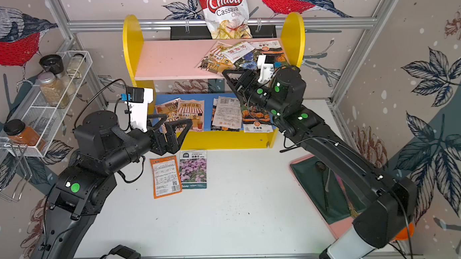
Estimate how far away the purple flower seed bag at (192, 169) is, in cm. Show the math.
True size ≈ 10.8 cm
Endpoints: (179, 169), (206, 169)
Size in pixels = 206 - 179 = 27 px
Focal length ≈ 240 px
Depth = focal length × true size / size in pixels = 240 × 10.8 / 27 = 96.0 cm
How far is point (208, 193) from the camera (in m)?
0.920
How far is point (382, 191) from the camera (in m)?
0.442
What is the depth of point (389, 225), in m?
0.435
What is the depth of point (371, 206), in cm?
43.6
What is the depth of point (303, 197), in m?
0.910
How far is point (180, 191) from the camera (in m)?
0.924
